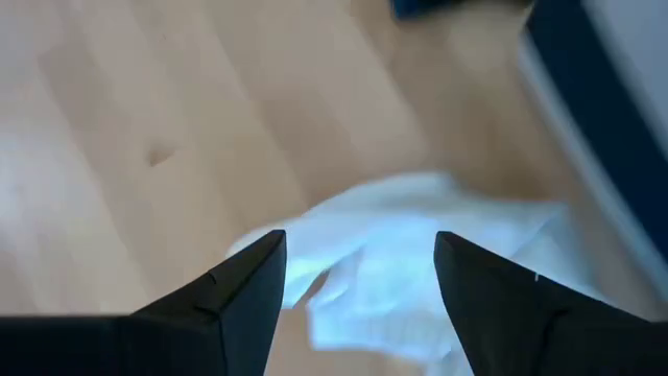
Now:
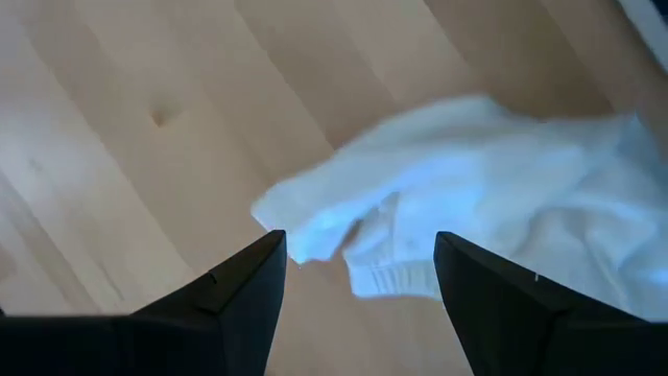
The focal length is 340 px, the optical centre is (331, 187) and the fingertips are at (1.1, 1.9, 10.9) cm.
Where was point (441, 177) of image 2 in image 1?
[403, 239]
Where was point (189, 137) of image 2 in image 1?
[176, 179]
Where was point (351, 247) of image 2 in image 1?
[316, 296]
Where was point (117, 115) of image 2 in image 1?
[111, 151]
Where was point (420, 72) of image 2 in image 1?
[390, 148]
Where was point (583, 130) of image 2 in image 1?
[519, 209]
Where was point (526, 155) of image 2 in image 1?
[474, 226]
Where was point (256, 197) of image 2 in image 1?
[231, 241]
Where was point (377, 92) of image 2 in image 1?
[351, 161]
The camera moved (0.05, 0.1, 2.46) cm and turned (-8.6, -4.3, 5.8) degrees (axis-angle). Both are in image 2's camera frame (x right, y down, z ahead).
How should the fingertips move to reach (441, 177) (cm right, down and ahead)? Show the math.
Same point in image 1: (403, 239)
Lens distortion: small, but there's too little parallax to triangulate reliably
Depth ≈ 20.7 cm
Right of the camera = (x − centre x) × depth ÷ focal length = (441 − 331) × 20.7 ÷ 340 = 6.7 cm
Down from the camera = (y − centre y) × depth ÷ focal length = (177 − 187) × 20.7 ÷ 340 = -0.6 cm
Offset = (right, down, depth) − fingertips = (6.7, -0.6, 20.7) − (1.1, 1.9, 10.9) = (5.6, -2.5, 9.8) cm
Is that point where the fingertips would close? no
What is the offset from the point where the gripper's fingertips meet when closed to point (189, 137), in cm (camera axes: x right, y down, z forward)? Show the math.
Same point in image 1: (176, 179)
Lens distortion: small, but there's too little parallax to triangulate reliably
Depth ≈ 23.9 cm
Right of the camera = (x − centre x) × depth ÷ focal length = (189 − 331) × 23.9 ÷ 340 = -10.0 cm
Down from the camera = (y − centre y) × depth ÷ focal length = (137 − 187) × 23.9 ÷ 340 = -3.5 cm
Offset = (right, down, depth) − fingertips = (-10.0, -3.5, 23.9) − (1.1, 1.9, 10.9) = (-11.1, -5.4, 13.0) cm
Is that point where the fingertips would close? no
